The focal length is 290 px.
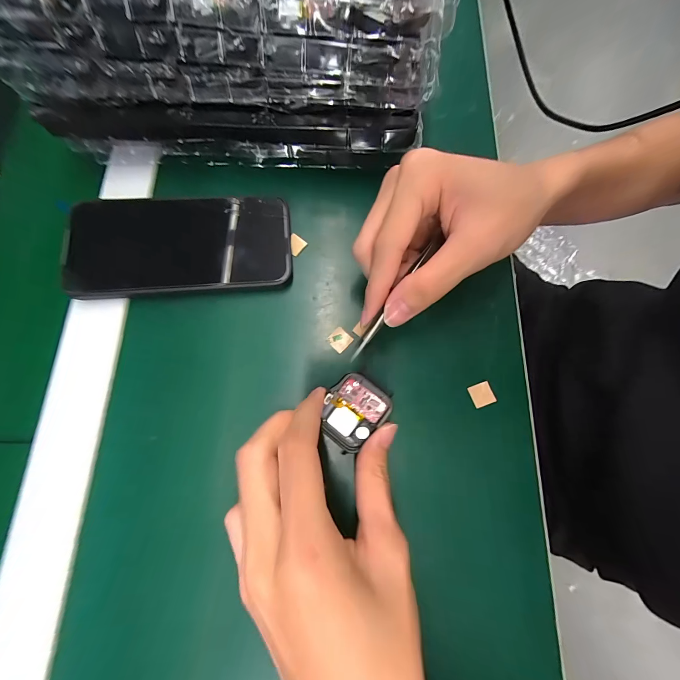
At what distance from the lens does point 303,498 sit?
12.8 centimetres

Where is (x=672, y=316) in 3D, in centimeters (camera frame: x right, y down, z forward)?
(34.9, -2.5, 30.1)

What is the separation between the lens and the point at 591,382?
33.1 centimetres

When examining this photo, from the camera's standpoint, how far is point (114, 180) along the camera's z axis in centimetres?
25.1

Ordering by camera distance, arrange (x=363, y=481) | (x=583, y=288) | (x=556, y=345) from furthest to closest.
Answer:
1. (x=583, y=288)
2. (x=556, y=345)
3. (x=363, y=481)

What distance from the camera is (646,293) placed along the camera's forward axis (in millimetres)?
336

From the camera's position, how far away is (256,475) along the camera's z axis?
0.469ft

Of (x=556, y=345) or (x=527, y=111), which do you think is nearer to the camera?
(x=556, y=345)

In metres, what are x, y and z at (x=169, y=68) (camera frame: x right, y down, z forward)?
(-0.116, -0.185, 0.195)

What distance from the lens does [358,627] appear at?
0.115 meters

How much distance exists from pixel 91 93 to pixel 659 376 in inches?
21.81

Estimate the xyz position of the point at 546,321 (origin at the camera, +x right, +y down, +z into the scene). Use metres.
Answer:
(0.282, -0.025, 0.391)

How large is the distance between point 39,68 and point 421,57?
0.249 metres

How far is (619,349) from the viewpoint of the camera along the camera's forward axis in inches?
12.83

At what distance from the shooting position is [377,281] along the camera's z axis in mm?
174

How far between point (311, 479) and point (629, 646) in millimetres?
1524

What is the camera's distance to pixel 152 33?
0.182 m

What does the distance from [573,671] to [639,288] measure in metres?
1.327

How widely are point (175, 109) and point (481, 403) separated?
0.306 metres

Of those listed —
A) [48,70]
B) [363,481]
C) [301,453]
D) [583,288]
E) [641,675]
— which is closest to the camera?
[301,453]

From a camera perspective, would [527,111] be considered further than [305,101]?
Yes

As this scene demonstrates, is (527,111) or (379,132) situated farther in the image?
(527,111)
